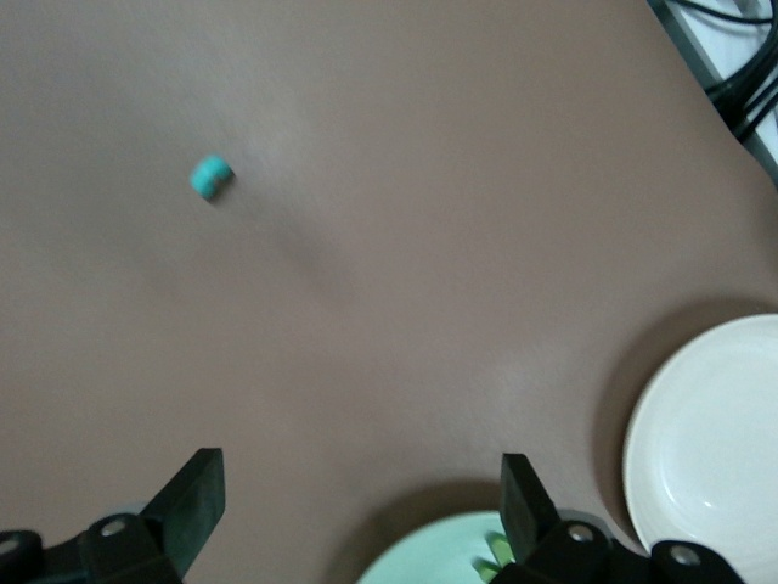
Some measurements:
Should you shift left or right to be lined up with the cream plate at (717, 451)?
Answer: The cream plate at (717, 451)? right.
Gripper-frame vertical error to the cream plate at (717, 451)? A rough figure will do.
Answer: You'd move 0.06 meters down.
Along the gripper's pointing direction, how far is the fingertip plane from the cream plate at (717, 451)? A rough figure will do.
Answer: 0.16 meters more.
